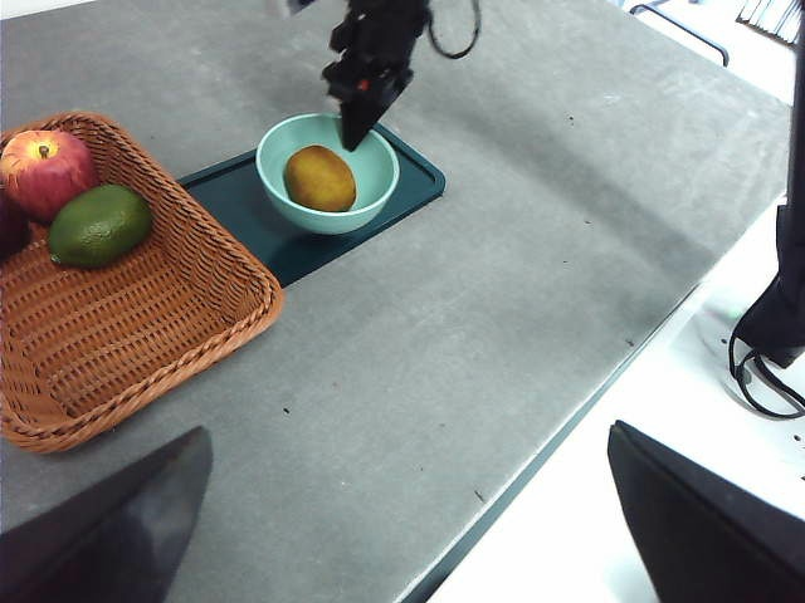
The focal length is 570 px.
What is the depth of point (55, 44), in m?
0.670
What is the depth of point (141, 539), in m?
0.096
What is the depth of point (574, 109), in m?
0.775
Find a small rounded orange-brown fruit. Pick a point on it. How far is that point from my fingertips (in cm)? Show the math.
Where the fingertips would meet: pixel (416, 439), depth ≈ 12.3 cm
Small rounded orange-brown fruit: pixel (320, 177), depth ≈ 52.6 cm
Ahead = object depth - fingertip depth = 52.6 - 12.3 = 40.3 cm
Right of the fingertips ≈ -8.6 cm
Down from the fingertips ≈ -14.5 cm
Total distance = sqrt(ahead^2 + right^2 + down^2) = sqrt(40.3^2 + (-8.6)^2 + (-14.5)^2) = 43.7 cm
